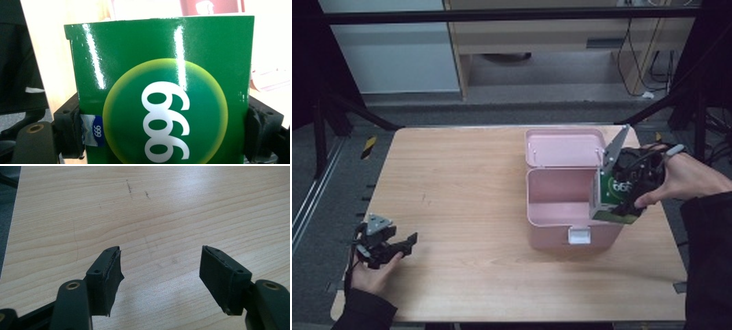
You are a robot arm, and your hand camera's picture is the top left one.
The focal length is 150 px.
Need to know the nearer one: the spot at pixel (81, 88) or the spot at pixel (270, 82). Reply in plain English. The spot at pixel (81, 88) sits closer.
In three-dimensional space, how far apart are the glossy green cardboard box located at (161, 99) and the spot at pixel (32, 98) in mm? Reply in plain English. Close to 489 millimeters.
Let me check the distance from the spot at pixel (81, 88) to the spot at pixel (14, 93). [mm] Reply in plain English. Best guess: 440 millimeters.
